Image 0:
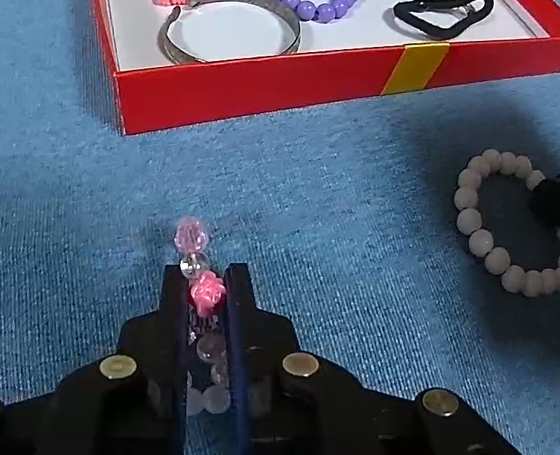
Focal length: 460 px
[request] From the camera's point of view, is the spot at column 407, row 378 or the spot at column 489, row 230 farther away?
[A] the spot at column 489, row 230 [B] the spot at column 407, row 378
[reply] A
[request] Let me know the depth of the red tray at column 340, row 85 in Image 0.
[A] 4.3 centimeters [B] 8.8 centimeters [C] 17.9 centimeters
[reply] C
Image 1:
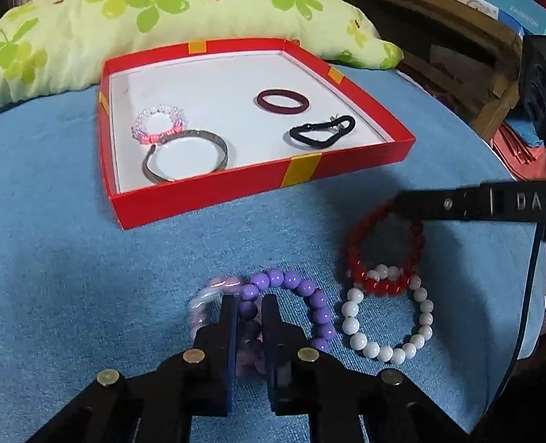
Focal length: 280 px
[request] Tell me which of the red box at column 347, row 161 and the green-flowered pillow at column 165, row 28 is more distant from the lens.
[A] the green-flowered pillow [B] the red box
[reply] A
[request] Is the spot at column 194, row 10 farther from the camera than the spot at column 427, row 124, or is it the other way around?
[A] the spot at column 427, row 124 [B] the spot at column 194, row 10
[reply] A
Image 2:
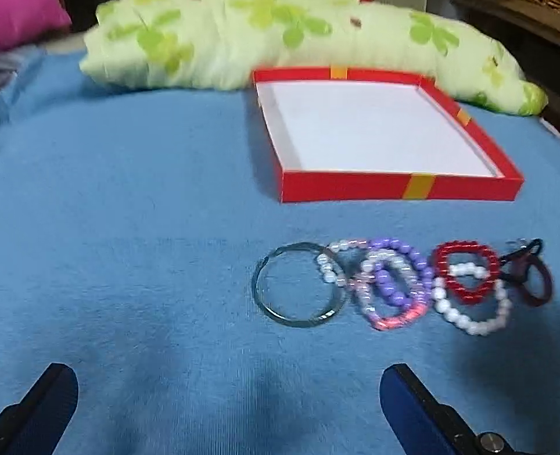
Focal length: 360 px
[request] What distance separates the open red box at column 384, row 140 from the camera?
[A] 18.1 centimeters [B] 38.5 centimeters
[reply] B
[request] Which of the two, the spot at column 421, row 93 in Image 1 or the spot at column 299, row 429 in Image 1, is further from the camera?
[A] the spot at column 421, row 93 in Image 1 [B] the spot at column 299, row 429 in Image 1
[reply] A
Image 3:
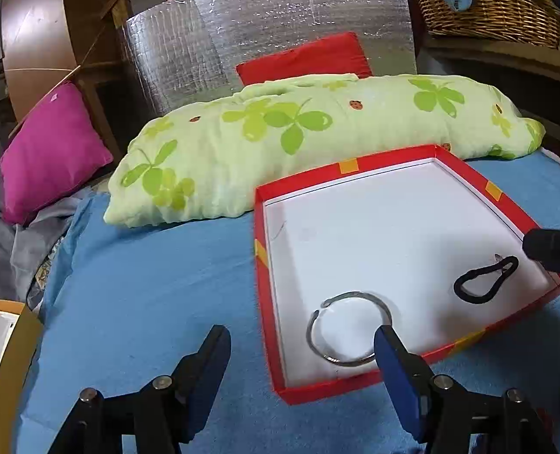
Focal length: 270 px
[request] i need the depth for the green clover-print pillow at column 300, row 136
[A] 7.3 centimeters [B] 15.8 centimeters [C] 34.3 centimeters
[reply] C
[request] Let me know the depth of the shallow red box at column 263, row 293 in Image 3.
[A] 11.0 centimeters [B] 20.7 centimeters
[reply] B
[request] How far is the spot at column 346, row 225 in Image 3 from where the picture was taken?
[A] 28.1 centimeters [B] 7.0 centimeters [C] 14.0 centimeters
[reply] A
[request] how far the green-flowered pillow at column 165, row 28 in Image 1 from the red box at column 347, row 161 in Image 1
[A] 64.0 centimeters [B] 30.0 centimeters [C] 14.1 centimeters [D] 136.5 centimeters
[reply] B
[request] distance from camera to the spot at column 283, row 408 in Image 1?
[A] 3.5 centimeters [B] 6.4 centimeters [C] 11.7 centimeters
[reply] B
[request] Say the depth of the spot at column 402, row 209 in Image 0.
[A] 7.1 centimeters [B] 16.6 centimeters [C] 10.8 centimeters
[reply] B
